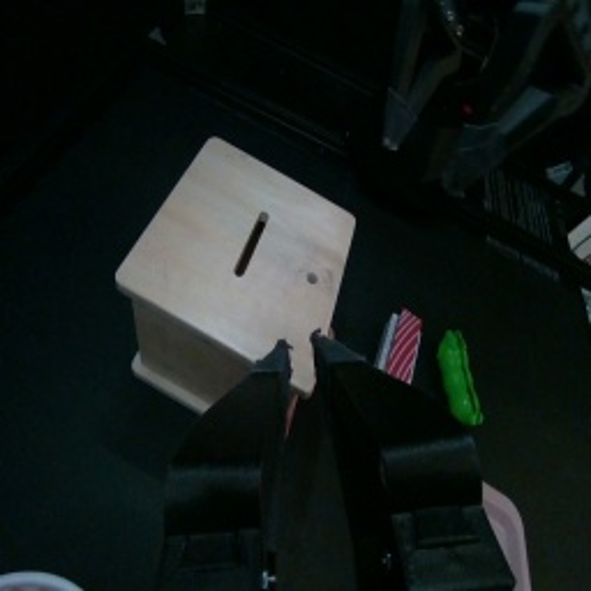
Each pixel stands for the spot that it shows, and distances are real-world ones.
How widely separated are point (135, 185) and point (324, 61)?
413 millimetres

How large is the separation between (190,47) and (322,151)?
0.852 ft

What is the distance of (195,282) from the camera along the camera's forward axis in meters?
0.258

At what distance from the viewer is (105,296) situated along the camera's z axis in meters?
0.352

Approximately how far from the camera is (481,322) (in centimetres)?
47.4

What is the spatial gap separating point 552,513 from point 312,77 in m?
0.596

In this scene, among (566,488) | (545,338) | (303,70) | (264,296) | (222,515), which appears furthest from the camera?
(303,70)

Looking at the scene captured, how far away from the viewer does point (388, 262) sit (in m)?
0.480

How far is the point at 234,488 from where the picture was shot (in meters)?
0.070

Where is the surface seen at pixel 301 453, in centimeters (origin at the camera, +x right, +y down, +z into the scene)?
(0.4, 10.8, 33.6)

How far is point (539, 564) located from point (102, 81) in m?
0.647

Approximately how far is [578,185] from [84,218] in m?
0.791

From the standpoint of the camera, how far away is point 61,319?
12.97 inches

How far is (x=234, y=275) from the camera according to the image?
10.59 inches

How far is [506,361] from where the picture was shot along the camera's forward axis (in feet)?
1.488

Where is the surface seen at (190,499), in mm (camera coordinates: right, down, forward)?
(-20, 29, 69)

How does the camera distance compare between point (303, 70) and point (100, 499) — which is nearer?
point (100, 499)

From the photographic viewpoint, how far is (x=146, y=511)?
0.277m

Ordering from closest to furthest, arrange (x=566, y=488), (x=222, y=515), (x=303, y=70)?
1. (x=222, y=515)
2. (x=566, y=488)
3. (x=303, y=70)

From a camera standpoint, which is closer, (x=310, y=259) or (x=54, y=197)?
(x=310, y=259)

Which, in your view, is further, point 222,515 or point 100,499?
point 100,499

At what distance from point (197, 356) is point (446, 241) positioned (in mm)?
407

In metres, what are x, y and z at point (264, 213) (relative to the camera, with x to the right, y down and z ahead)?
(-0.027, -0.054, 0.306)
